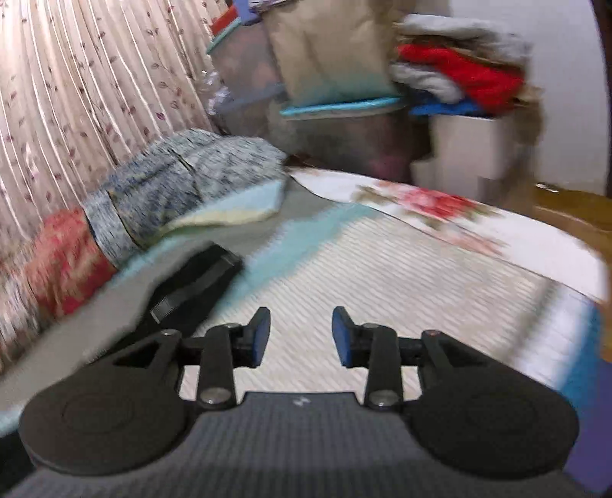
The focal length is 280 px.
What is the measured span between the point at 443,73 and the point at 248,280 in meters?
0.421

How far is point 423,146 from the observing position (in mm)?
489

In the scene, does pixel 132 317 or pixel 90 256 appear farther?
pixel 90 256

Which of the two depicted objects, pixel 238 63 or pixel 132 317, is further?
pixel 238 63

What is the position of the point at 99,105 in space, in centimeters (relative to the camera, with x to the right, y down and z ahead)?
(-83.9, -59.4, 87.9)

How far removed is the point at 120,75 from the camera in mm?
875

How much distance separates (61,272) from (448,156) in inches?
32.65

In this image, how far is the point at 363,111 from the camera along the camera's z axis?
488 millimetres

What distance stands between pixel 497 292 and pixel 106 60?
142.6 cm

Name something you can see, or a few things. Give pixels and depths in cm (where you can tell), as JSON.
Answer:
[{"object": "pants", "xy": [191, 287]}, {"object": "bedspread", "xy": [383, 276], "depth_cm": 29.8}]

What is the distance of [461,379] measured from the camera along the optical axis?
56 millimetres

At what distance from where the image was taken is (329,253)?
36.9cm

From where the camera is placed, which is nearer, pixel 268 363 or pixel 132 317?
pixel 268 363

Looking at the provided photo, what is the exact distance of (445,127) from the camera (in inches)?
15.32

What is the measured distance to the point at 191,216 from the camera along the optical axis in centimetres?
61.0

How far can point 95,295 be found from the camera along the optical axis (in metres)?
0.537

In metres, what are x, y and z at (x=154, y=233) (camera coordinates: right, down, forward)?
(-0.334, -0.031, 0.605)

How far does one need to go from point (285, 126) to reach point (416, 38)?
487 millimetres
